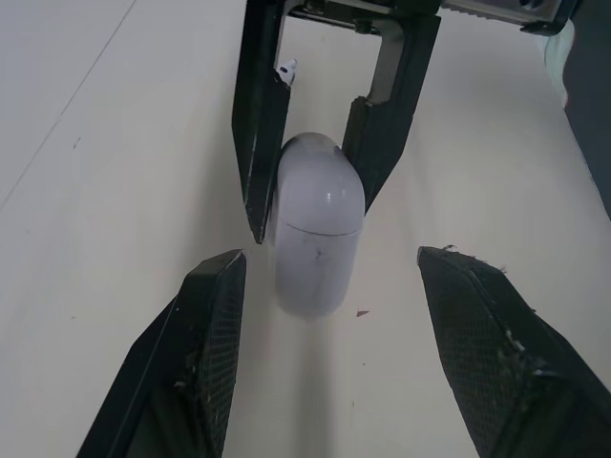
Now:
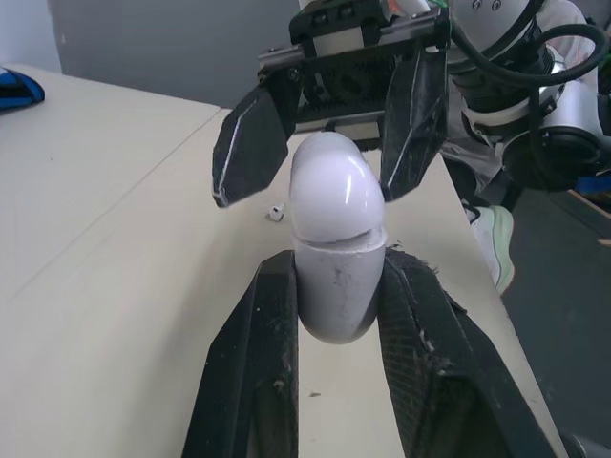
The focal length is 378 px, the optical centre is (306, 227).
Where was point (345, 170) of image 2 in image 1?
moved
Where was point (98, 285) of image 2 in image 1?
[82, 206]
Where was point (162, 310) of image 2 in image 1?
[164, 227]
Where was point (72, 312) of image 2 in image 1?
[59, 245]
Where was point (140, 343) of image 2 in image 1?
[147, 274]
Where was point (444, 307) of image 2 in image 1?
on the gripper
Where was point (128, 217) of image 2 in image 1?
[98, 106]
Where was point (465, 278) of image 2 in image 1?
[532, 132]
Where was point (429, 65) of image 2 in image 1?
on the gripper
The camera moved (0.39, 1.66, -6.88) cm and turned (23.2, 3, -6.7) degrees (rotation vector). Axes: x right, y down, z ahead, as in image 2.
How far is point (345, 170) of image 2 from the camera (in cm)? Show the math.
In image 1: it moved, so can't triangulate
Estimated depth: about 7.8 cm
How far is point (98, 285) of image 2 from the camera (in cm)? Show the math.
In image 1: (82, 206)
Lens distortion: small
Corrected for the turn = (82, 206) rotated by (-23.2, -3, 6.7) degrees = (37, 336)
Disparity in x = 37 - 98 = -61 px
Pixels from centre = 37 - 306 = -269 px
Depth = (focal length * move right - pixels from centre * move ahead) / disparity = (378 * 0.39 - (-269) * (-6.88)) / (-61) = (147.42 - 1850.72) / (-61) = -1703.3 / (-61) = 27.9 cm
